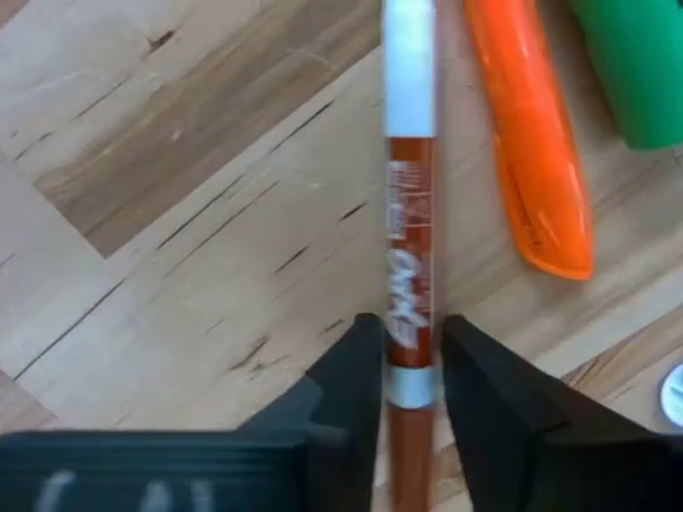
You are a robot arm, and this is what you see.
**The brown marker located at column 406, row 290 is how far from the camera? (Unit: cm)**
8.6 cm

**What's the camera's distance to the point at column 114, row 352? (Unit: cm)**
9.9 cm

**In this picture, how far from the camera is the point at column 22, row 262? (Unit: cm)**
9.3 cm

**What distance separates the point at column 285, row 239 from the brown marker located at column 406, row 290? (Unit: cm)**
2.5 cm

